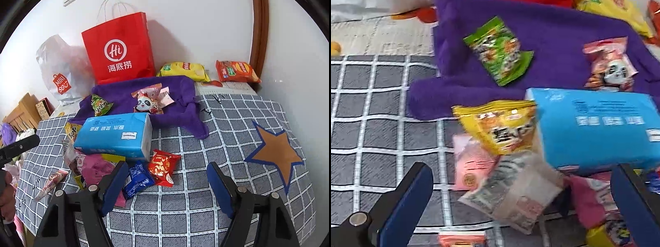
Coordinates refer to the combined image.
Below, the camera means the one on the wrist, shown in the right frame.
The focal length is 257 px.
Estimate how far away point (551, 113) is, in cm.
22.6
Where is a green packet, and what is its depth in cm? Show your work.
Position in the image: (498, 51)
Edges: (481, 25), (521, 76)
Size in the image = sqrt((521 - 481)^2 + (76 - 25)^2) = 65 px
Real size: about 7.9 cm
Depth = focal length * real size / size in the image = 257 * 7.9 / 65 = 31.2 cm
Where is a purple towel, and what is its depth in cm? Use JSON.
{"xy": [555, 24], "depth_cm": 42.4}
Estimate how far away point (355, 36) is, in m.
0.317
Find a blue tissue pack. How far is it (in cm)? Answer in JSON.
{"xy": [599, 129], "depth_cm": 22.6}
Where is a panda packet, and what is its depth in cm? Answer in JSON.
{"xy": [609, 65], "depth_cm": 31.8}
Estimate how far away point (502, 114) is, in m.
0.204
